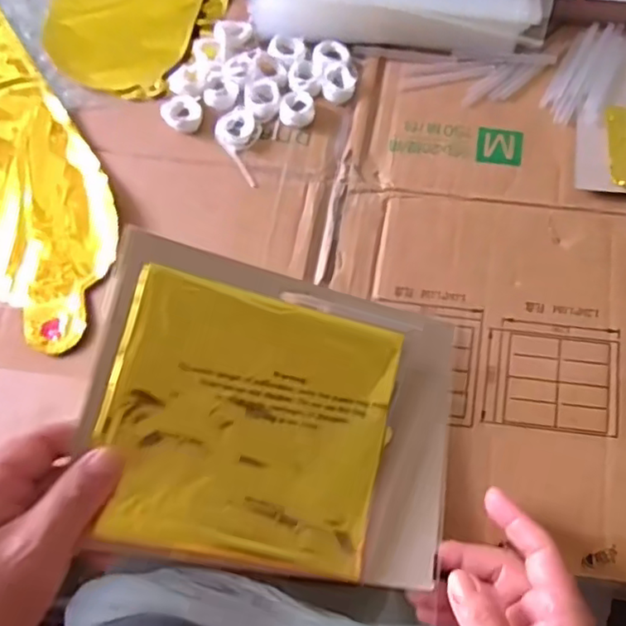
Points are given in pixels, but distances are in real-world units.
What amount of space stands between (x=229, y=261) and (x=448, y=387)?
167 mm

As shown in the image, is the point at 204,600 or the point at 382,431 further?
the point at 204,600

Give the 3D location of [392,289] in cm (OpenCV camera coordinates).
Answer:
(5.5, -1.4, 40.3)

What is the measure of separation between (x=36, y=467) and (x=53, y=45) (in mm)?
373

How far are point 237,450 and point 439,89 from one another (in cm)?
32.2

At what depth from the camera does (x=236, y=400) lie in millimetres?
330

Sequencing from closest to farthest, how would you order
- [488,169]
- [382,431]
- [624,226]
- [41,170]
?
[382,431] → [624,226] → [488,169] → [41,170]

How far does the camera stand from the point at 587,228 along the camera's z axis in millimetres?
398

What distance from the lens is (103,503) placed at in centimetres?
29.9

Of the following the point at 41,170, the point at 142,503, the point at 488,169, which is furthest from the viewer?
the point at 41,170

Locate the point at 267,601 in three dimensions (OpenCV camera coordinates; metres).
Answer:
(-0.039, 0.255, 0.513)

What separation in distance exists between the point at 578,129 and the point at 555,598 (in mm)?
333

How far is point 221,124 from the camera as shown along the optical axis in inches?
19.00

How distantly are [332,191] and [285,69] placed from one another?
0.119 metres

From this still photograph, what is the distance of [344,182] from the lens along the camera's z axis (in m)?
0.449

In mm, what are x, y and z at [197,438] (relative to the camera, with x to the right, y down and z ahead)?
(-58, 67, 320)

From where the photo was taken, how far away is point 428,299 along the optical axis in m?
0.394

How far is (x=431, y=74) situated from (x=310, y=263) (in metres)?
0.192

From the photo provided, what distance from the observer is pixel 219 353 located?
33.4cm

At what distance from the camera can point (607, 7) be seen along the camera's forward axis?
1.563 ft

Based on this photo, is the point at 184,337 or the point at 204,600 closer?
the point at 184,337

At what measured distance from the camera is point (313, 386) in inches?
13.40

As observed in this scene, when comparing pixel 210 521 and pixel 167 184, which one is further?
pixel 167 184
